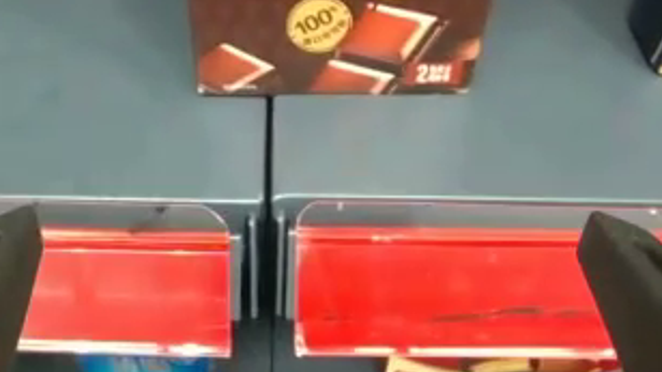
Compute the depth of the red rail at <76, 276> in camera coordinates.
204 millimeters

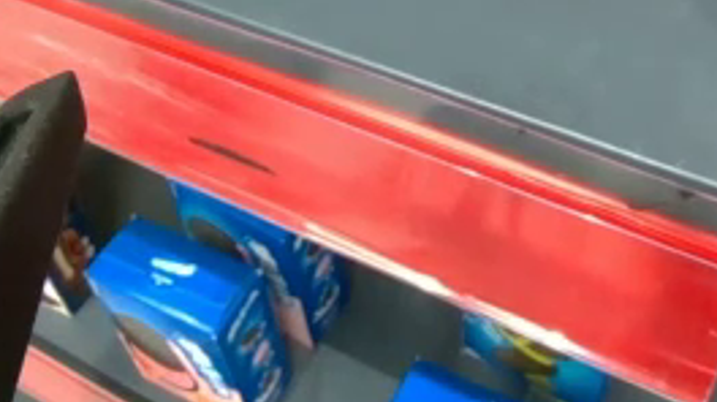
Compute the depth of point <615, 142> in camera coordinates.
193 millimeters

